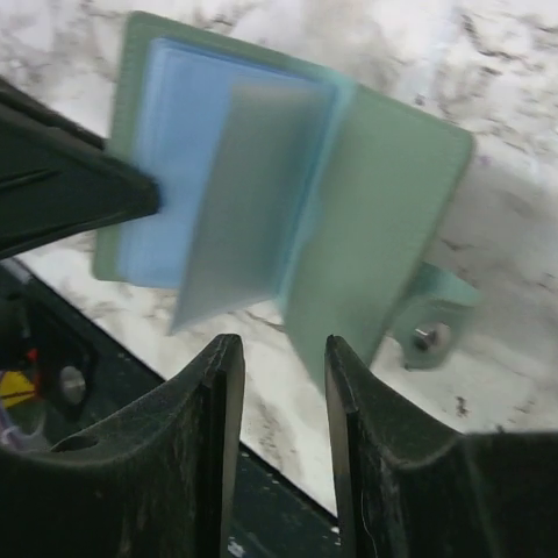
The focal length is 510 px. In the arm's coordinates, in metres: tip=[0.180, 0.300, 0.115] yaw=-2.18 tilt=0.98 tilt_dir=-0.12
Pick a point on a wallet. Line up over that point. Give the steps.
Wallet: pixel (306, 171)
Where the gripper would land: (417, 313)
Offset right in the image ≈ -0.019 m
Offset up in the image ≈ 0.059 m
Image right, in the arm's axes = (cos(yaw), sin(yaw)) = (cos(-2.18), sin(-2.18)) = (-0.572, -0.820)
Image up, in the arm's axes = (-sin(yaw), cos(yaw)) = (0.820, -0.572)
Move = offset right × image right + offset up × image up = -0.019 × (-0.572, -0.820) + 0.059 × (0.820, -0.572) = (0.059, -0.018) m
New position = tip + move = (0.180, 0.300) + (0.059, -0.018) = (0.239, 0.282) m
Distance to move = √(0.059² + (-0.018)²) = 0.062 m
Lined up before moving (within 0.02 m)? 0.062 ≥ 0.02, so no
